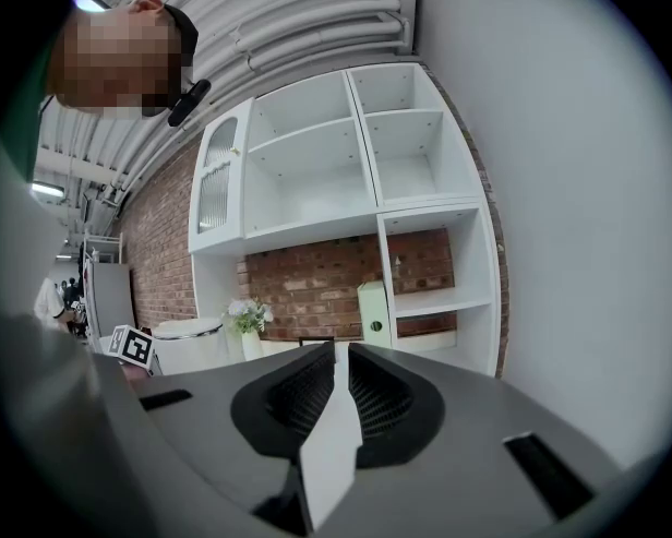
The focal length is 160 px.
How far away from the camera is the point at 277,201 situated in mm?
688

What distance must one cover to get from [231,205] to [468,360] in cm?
96.3

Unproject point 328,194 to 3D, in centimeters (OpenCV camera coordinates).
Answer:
(-3.2, -32.1, 67.3)

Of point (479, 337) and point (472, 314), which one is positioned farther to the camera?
point (472, 314)

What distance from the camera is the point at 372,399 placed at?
7.9 centimetres

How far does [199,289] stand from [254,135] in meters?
0.661

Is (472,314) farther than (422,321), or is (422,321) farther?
(422,321)

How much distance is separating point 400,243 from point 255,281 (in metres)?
0.749

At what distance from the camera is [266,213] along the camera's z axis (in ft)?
1.979

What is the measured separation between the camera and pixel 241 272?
0.860 metres

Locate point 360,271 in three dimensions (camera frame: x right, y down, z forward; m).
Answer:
(0.108, 0.010, 0.718)

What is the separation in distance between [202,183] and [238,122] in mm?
294

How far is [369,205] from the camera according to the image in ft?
1.298

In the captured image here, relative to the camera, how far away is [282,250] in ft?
2.626

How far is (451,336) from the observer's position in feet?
1.822

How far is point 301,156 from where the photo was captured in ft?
1.837

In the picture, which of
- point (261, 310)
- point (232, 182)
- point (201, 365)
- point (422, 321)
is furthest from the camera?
point (422, 321)

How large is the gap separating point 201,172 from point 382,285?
83.6 centimetres

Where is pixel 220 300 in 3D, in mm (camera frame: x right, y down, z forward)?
(-521, 146, 658)

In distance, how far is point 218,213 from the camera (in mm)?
495

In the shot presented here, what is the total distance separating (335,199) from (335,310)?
0.495 meters

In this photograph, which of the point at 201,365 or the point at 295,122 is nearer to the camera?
the point at 201,365

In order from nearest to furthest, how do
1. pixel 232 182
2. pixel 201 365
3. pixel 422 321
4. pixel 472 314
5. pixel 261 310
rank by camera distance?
pixel 201 365
pixel 472 314
pixel 232 182
pixel 261 310
pixel 422 321
